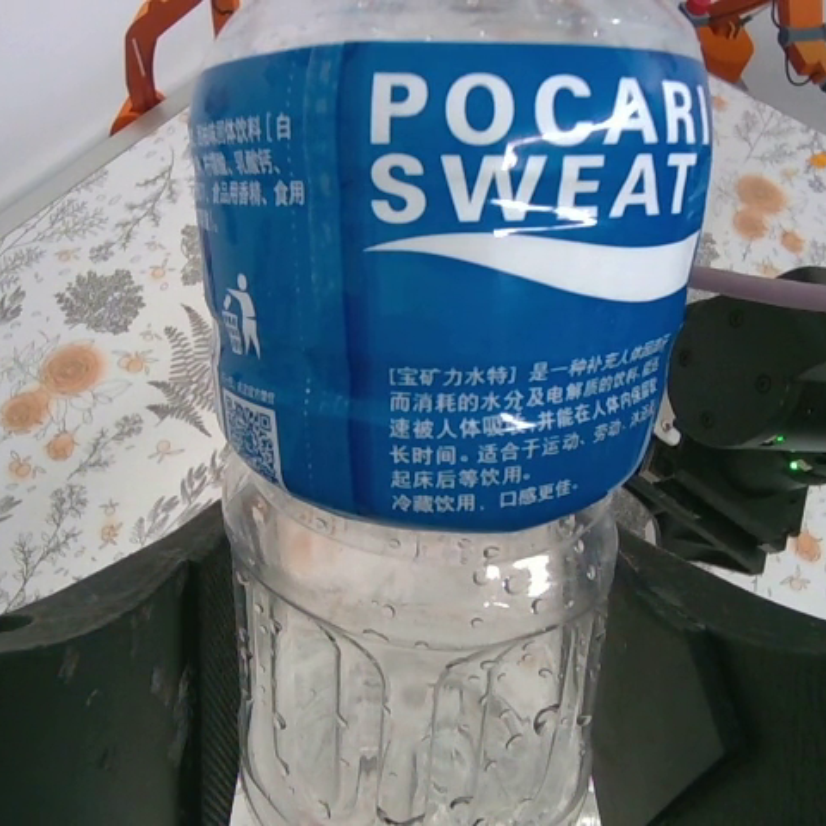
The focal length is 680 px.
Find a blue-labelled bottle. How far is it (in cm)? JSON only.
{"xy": [451, 190], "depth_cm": 5.8}
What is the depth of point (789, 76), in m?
0.697
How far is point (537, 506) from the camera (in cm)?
7.1
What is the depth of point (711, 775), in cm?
6.5
